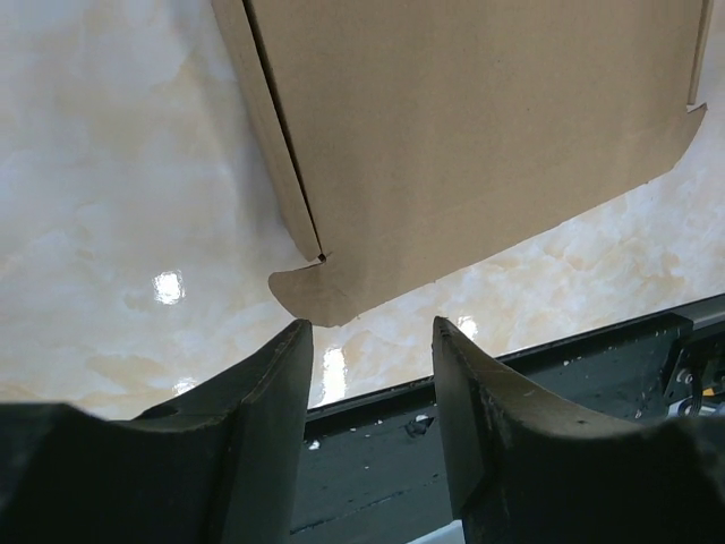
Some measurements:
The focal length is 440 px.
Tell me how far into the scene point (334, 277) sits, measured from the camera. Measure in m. 0.161 metres
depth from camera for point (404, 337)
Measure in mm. 235 millimetres
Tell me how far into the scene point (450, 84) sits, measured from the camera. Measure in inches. 5.9 inches
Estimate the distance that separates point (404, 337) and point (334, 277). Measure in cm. 8.7 centimetres
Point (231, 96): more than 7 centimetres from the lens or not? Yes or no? yes
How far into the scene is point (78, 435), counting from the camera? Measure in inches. 1.5 inches
